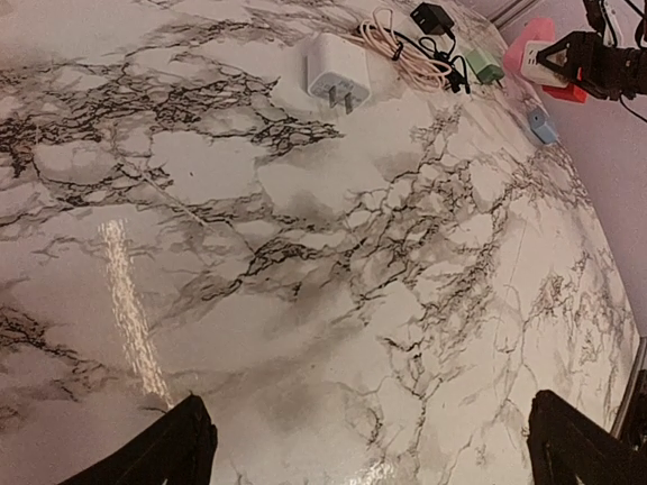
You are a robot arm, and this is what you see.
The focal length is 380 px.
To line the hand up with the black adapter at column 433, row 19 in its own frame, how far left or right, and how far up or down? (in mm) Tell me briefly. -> It's 77 mm right and 139 mm up.
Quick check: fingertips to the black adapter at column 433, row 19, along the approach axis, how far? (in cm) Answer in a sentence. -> To be level with the black adapter at column 433, row 19, the gripper must still advance 40.7 cm.
